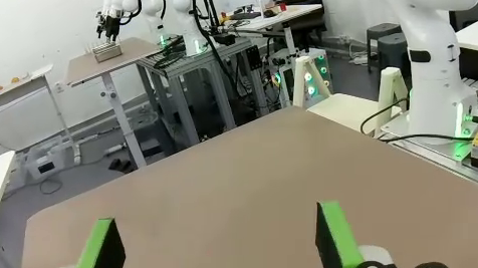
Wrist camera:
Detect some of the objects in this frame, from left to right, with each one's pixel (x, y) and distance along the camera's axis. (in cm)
1. white table: [84, 68]; 230.7 cm
2. white table: [259, 24]; 244.4 cm
3. black stool: [376, 32]; 296.1 cm
4. black stool: [392, 49]; 261.6 cm

